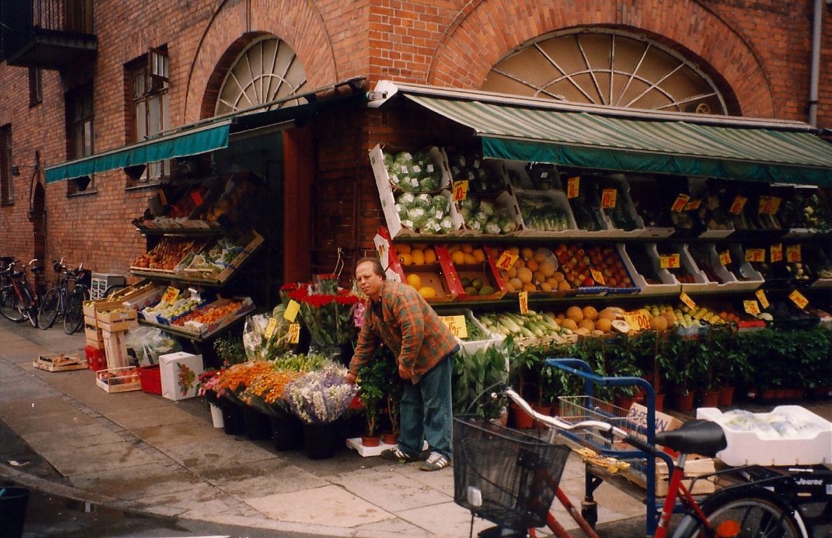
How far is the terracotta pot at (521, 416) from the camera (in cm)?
731.2
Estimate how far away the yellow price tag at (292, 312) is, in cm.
727.3
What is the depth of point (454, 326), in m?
7.176
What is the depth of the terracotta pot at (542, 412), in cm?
732.8
